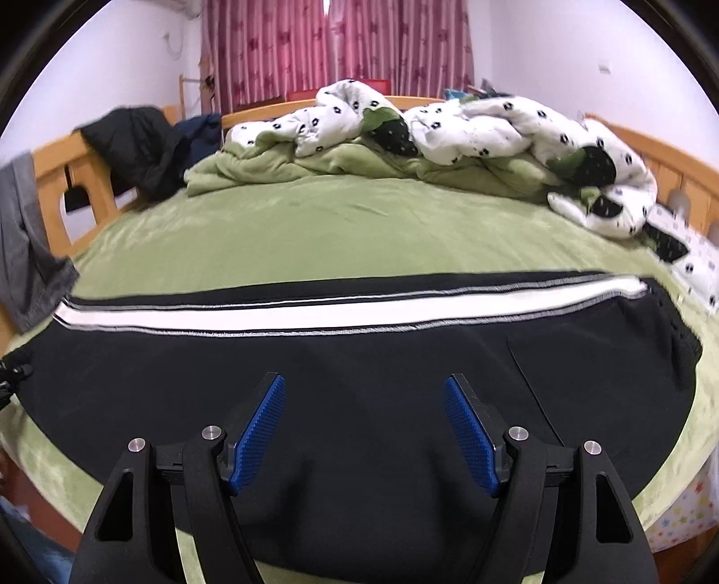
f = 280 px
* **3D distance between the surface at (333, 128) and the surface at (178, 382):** 0.73 metres
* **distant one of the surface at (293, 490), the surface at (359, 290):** the surface at (359, 290)
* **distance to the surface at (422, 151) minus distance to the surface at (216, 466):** 0.57 metres
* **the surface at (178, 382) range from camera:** 0.20 metres
